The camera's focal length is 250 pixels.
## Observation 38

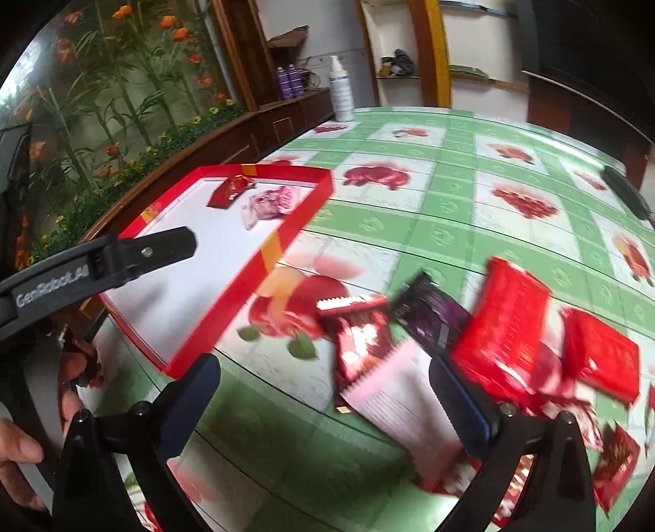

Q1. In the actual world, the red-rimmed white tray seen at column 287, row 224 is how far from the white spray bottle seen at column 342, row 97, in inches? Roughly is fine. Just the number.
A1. 18

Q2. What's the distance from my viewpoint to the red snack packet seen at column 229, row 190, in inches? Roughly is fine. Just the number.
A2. 12

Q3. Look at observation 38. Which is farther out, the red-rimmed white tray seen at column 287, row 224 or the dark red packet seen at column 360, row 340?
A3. red-rimmed white tray

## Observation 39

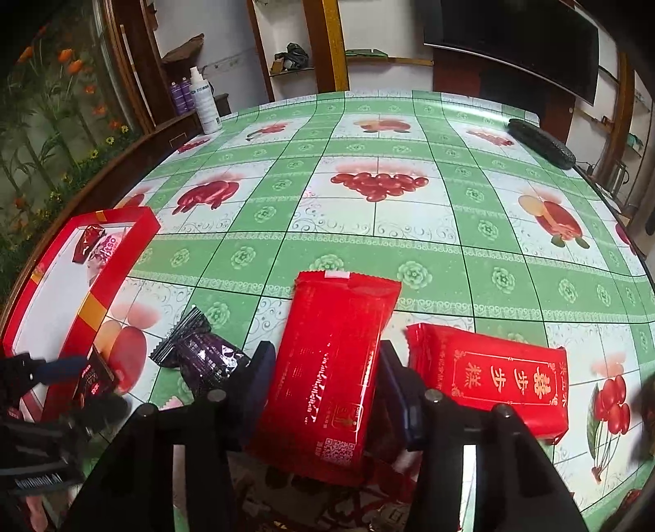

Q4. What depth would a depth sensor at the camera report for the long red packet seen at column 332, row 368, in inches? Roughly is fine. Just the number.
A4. 4

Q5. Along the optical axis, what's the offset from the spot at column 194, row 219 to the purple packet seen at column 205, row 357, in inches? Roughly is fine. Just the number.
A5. -4

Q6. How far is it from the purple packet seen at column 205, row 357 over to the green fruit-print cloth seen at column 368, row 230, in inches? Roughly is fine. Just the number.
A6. 6

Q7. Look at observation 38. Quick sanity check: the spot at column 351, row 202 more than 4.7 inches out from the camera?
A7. Yes

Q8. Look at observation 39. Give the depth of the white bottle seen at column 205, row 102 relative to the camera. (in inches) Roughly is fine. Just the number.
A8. 16

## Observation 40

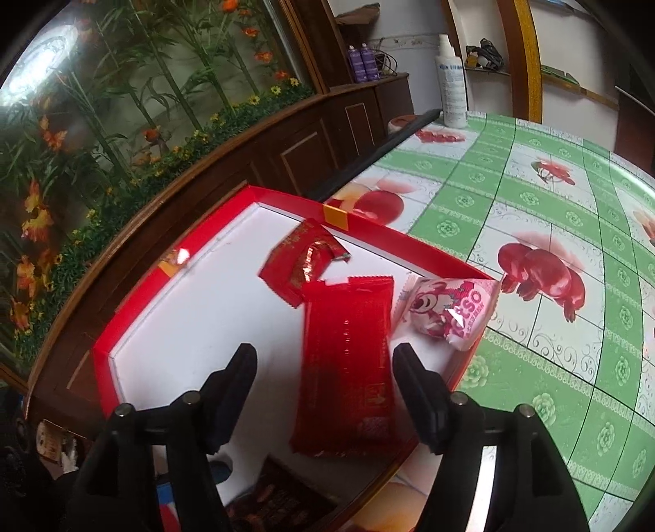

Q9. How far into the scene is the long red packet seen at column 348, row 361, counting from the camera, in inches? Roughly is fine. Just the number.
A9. 5

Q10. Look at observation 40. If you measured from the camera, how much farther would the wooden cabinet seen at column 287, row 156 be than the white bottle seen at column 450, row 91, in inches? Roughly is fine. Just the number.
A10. 27

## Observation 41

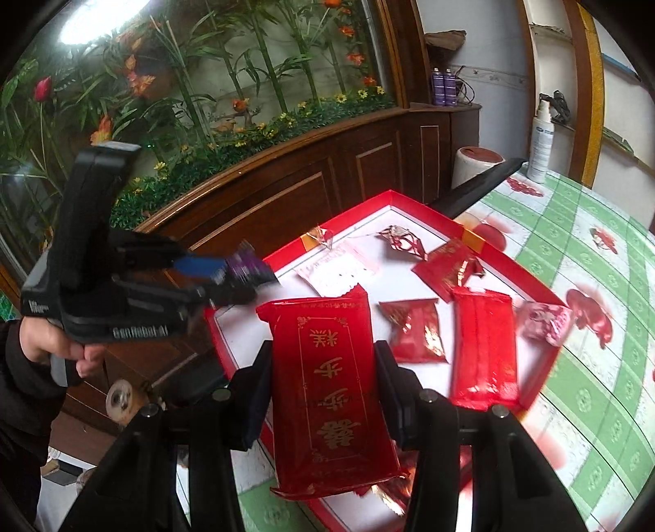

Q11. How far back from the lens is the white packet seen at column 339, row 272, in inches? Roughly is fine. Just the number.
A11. 10

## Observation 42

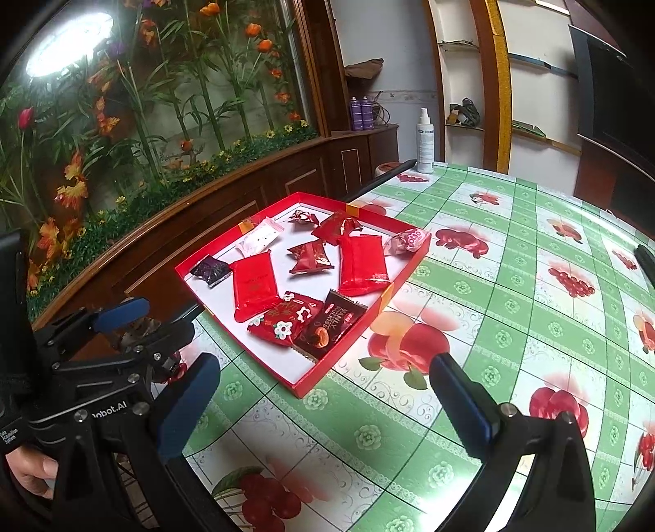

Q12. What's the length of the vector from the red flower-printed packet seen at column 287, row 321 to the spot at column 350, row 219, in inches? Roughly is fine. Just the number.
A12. 8

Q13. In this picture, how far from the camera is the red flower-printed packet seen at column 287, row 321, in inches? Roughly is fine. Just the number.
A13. 10

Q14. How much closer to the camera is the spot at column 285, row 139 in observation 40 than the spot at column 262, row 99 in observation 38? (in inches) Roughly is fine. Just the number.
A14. 12

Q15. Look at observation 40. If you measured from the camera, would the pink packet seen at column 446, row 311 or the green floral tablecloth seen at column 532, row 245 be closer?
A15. pink packet

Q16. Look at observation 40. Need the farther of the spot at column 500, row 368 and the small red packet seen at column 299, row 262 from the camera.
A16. small red packet seen at column 299, row 262

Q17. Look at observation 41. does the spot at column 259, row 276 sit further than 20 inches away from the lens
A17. No

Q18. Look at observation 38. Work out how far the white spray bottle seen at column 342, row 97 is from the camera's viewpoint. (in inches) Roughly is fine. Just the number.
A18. 18

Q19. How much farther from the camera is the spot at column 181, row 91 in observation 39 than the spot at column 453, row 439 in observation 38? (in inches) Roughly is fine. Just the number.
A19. 32

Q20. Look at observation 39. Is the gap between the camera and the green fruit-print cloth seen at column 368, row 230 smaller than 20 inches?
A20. Yes

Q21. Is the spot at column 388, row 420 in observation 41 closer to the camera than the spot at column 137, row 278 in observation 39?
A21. Yes

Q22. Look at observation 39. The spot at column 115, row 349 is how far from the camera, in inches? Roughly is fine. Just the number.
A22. 6

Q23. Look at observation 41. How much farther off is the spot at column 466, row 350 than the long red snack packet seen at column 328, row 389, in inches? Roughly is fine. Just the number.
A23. 3

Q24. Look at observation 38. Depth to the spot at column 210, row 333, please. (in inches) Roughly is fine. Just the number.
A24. 7

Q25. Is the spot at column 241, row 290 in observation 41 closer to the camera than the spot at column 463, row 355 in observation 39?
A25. No

